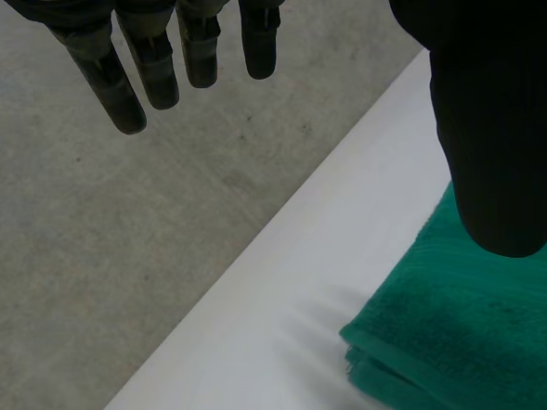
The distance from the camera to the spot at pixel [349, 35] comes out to 794 mm.
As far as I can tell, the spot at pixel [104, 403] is 609 mm from the camera.
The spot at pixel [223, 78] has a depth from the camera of 693 mm.
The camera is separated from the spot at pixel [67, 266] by 594 mm.
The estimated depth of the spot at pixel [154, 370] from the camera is 567 mm.
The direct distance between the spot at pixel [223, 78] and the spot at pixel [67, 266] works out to 432 mm.
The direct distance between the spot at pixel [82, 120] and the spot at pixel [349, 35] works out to 565 mm.
